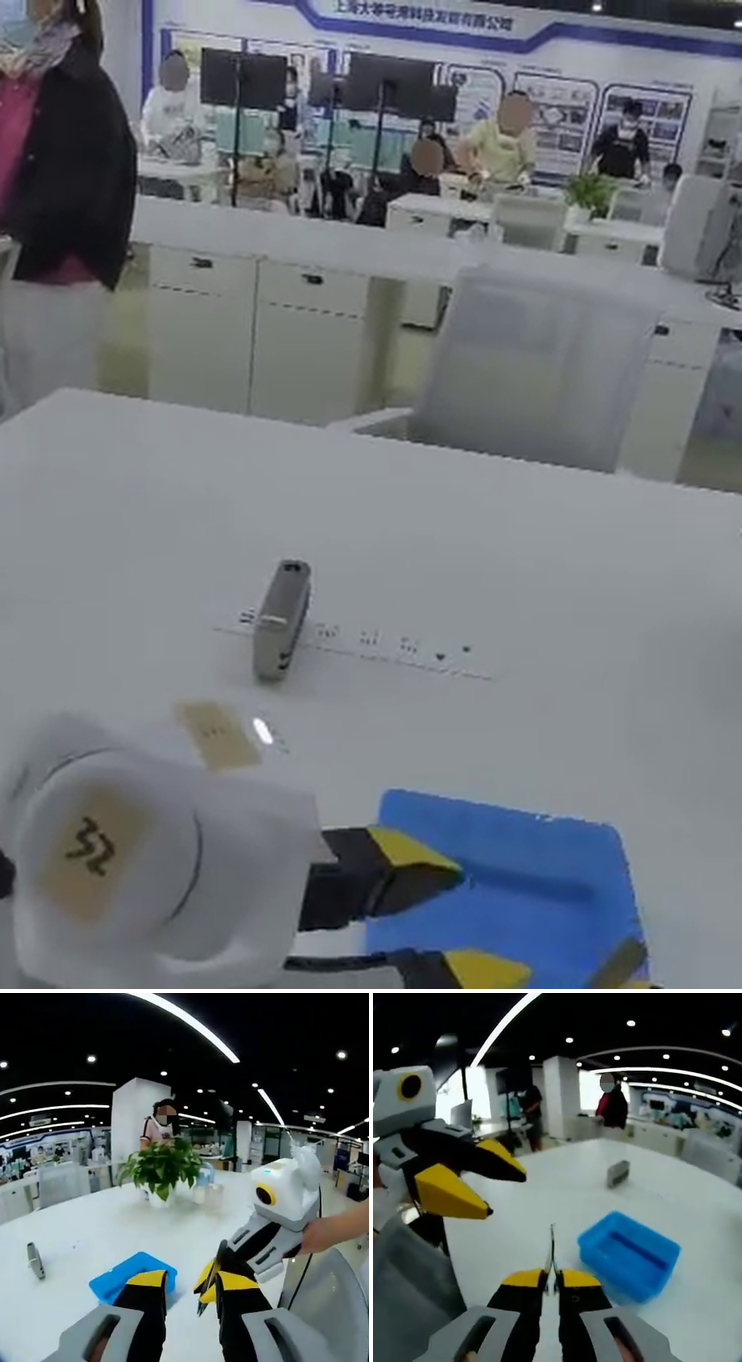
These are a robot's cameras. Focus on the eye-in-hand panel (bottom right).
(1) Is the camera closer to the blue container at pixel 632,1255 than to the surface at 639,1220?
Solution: Yep
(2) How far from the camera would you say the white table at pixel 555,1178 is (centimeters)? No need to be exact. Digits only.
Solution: 60
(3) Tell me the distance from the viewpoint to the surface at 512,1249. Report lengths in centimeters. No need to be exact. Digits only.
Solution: 31
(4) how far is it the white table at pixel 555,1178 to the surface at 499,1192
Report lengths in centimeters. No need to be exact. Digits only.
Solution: 21
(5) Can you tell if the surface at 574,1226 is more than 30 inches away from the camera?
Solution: Nope
